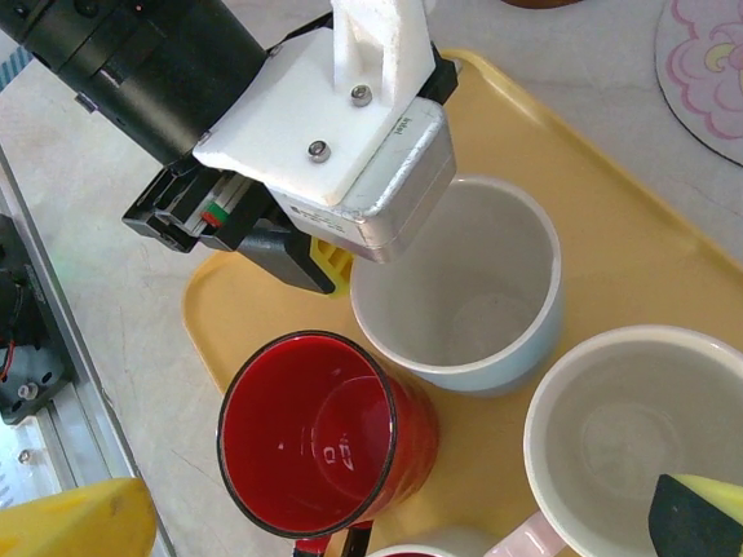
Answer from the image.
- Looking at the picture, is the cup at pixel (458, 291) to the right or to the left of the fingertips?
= right
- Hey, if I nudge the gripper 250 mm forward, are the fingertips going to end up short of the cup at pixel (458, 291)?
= No
